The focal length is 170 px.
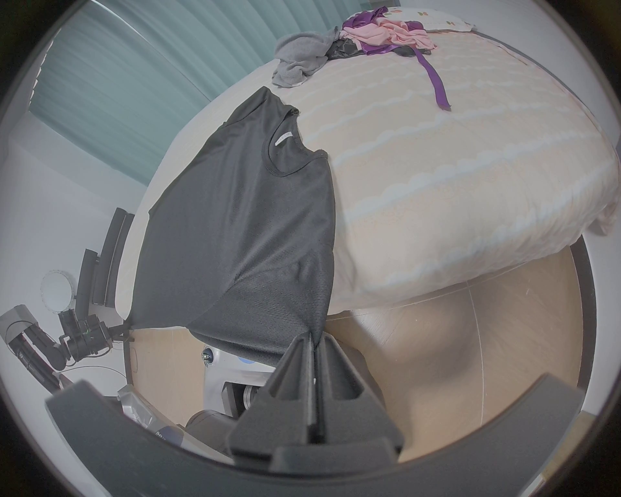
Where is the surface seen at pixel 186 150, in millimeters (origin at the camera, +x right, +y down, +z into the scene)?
(-500, -397, 523)

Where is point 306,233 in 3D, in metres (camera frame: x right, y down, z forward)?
(-0.003, -0.014, 0.155)

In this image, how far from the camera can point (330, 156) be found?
19.0cm

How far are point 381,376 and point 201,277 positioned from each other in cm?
54.0

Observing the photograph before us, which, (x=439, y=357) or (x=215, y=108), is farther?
(x=215, y=108)

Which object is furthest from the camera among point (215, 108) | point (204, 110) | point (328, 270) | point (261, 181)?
point (204, 110)

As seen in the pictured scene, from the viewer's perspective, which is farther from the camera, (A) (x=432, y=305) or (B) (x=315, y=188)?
(A) (x=432, y=305)

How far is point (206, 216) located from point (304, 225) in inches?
7.39

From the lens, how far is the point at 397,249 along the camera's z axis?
0.440ft

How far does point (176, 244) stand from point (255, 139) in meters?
0.238

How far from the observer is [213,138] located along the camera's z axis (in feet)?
0.992

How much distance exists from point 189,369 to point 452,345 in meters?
1.275

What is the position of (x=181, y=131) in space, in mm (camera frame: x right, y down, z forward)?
(-1017, -928, 951)

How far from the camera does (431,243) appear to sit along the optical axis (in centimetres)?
12.4

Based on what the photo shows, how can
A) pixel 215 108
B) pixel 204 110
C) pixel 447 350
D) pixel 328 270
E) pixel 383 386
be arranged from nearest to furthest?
pixel 328 270 < pixel 447 350 < pixel 383 386 < pixel 215 108 < pixel 204 110

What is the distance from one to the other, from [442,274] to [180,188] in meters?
0.490

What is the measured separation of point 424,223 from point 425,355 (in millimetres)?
473

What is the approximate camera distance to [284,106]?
266 millimetres

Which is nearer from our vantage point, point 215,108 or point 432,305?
point 432,305

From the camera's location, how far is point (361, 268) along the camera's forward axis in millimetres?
145

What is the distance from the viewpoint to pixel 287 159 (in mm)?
203

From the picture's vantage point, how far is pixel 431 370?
349 millimetres

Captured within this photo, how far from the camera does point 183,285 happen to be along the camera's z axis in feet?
0.746
